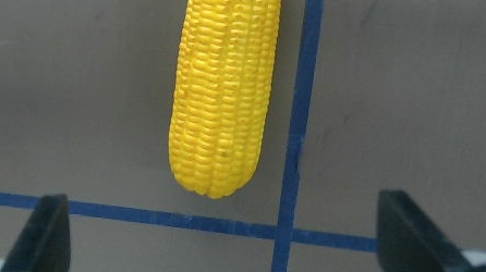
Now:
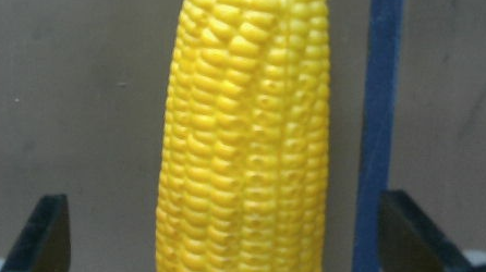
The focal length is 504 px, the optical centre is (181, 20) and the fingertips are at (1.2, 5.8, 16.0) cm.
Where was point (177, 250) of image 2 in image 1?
[190, 61]
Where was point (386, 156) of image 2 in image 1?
[317, 35]
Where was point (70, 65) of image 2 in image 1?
out of view
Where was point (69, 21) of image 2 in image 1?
out of view
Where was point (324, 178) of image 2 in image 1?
[275, 30]
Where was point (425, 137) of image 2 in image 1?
[341, 24]
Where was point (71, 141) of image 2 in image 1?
[126, 14]
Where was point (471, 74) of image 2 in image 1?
out of view
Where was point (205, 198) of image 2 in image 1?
[209, 27]
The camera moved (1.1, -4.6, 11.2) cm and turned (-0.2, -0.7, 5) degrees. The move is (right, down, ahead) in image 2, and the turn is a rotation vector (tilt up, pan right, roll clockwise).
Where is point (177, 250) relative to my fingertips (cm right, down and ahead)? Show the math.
Same point in image 1: (190, 61)
Lens distortion: small
Corrected for the turn = (190, 61) rotated by (0.2, 0.7, -5) degrees = (200, 58)
Disparity in y = 58 - 250 = -192 px
Pixels from centre = 58 - 20 = 38 px
Depth = (focal length · move down - pixels from centre · move ahead) / disparity = (504 · (-4.6) - 38 · 11.2) / (-192) = (-2318.4 - 425.6) / (-192) = -2744 / (-192) = 14.3 cm
Right of the camera = (x - centre x) · depth / focal length = (177 - 181) · 14.3 / 504 = -0.1 cm
Down from the camera = (y - centre y) · depth / focal length = (250 - 20) · 14.3 / 504 = 6.5 cm
From the fingertips = (right, down, depth) - fingertips = (-0.1, 6.5, 14.3) - (1.2, 5.8, 16.0) = (-1.3, 0.7, -1.7) cm
Between the fingers? yes
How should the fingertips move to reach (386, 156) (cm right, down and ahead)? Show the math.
Same point in image 1: (317, 35)
Lens distortion: small
Corrected for the turn = (317, 35) rotated by (0.2, 0.7, -5) degrees = (324, 21)
Disparity in y = 21 - 156 = -135 px
Pixels from centre = 21 - 20 = 1 px
Depth = (focal length · move down - pixels from centre · move ahead) / disparity = (504 · (-4.6) - 1 · 11.2) / (-135) = (-2318.4 - 11.2) / (-135) = -2329.6 / (-135) = 17.3 cm
Right of the camera = (x - centre x) · depth / focal length = (386 - 181) · 17.3 / 504 = 7.0 cm
Down from the camera = (y - centre y) · depth / focal length = (156 - 20) · 17.3 / 504 = 4.7 cm
From the fingertips = (right, down, depth) - fingertips = (7.0, 4.7, 17.3) - (1.2, 5.8, 16.0) = (5.8, -1.1, 1.3) cm
Between the fingers? no
